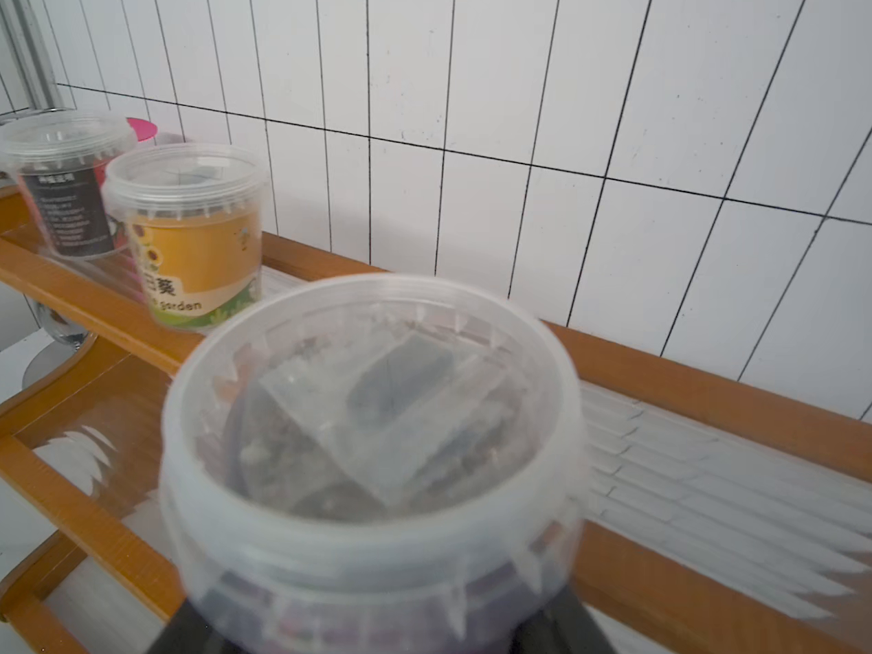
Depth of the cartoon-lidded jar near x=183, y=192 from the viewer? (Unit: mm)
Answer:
183mm
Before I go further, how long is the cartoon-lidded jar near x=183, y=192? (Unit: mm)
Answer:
83mm
